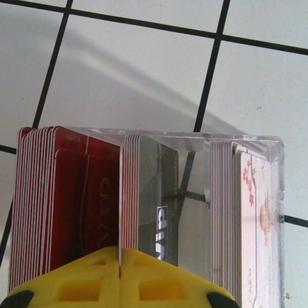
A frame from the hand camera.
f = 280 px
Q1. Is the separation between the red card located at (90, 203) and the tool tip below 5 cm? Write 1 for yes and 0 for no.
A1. 1

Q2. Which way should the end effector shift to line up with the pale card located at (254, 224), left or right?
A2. Right

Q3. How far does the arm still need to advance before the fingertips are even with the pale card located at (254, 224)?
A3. Roughly 2.9 cm

